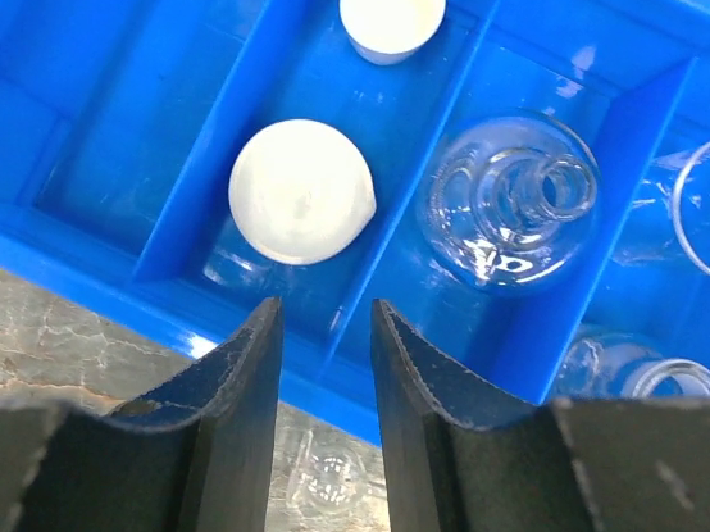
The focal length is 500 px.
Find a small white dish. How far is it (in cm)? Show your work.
Position in the image: (300, 189)
Edge pixels: (249, 141), (350, 243)
Span in the image = √((350 - 249)² + (243 - 141)²) = 144 px
Actual span ≈ 6.4 cm
Distance from the camera = focal length × actual span / span in the image = 500 × 6.4 / 144 = 22.2 cm
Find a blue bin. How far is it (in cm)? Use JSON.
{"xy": [107, 67], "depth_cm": 25.2}
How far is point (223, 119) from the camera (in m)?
0.208
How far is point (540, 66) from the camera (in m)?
0.254
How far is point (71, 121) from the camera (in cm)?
24.7
